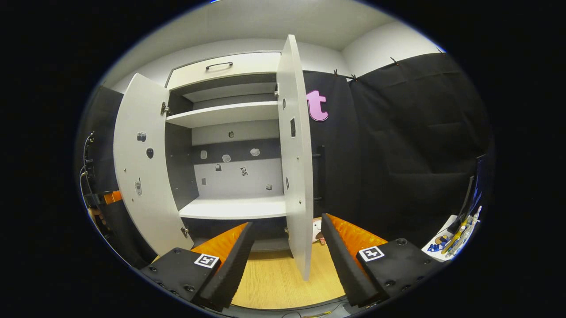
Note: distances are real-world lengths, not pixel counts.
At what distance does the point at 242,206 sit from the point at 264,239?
288 mm

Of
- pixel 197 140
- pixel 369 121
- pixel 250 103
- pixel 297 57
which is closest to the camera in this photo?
pixel 297 57

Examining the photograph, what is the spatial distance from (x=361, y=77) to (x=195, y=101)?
1.375 metres

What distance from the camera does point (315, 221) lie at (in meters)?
0.746

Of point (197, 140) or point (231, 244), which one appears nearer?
point (231, 244)

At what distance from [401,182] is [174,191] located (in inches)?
55.69

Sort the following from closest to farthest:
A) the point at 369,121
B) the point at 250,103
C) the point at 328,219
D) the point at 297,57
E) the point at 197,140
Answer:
1. the point at 328,219
2. the point at 297,57
3. the point at 250,103
4. the point at 197,140
5. the point at 369,121

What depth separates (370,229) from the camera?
3.402 ft

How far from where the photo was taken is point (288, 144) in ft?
1.086

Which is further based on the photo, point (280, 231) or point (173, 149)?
point (280, 231)

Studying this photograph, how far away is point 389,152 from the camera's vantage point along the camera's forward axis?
2.930 feet

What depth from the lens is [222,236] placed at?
0.348ft

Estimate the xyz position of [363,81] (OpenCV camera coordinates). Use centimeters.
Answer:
(73.5, -84.3, 94.8)

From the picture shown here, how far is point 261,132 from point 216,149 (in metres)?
0.283

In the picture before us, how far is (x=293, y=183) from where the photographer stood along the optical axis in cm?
32.7

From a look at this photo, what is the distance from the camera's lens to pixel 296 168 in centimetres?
28.3

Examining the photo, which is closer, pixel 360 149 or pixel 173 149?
pixel 173 149

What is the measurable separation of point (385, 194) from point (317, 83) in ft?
3.948

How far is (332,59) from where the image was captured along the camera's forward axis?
1.103 m

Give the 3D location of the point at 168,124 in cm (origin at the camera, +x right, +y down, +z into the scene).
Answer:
(-48.5, -18.2, 42.4)

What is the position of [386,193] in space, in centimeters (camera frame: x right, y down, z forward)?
(85.7, 29.7, 93.3)

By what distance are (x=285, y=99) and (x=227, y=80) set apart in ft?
1.098

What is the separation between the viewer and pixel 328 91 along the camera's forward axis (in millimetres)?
1009
